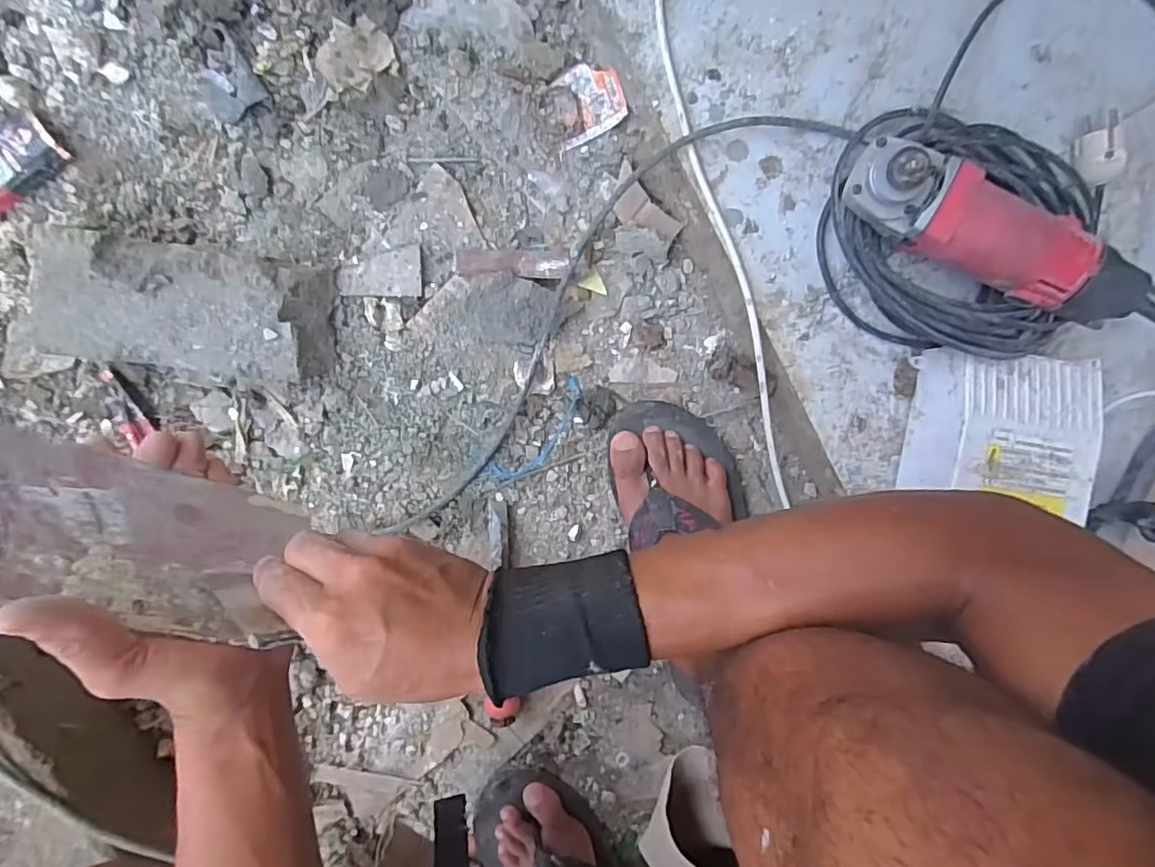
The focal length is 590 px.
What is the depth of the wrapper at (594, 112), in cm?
51.5
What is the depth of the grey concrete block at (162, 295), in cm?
48.7
